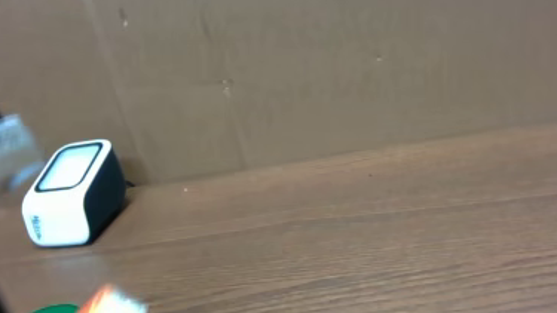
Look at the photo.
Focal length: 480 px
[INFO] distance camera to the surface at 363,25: 563 millimeters
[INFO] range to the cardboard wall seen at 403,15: 552 millimeters
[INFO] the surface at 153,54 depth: 614 millimeters
